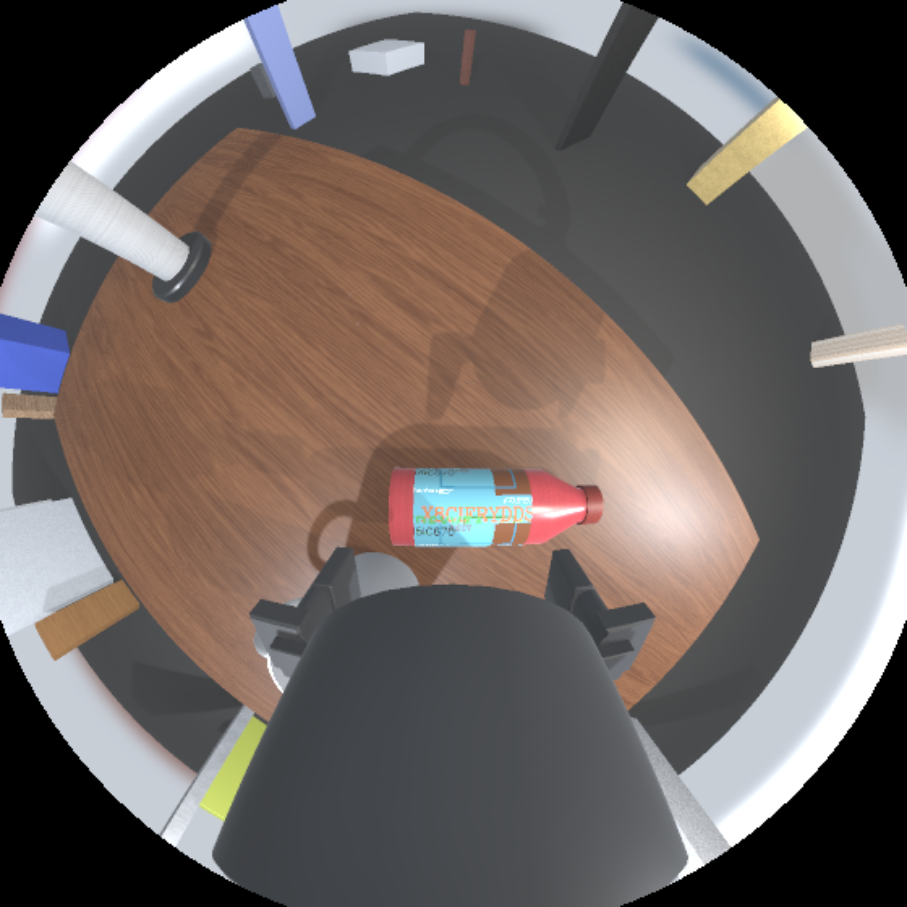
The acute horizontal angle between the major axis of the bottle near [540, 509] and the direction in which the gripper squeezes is 1°.
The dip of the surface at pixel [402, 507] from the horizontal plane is 11°.
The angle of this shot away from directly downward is 4°.
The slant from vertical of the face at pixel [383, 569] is 4°.
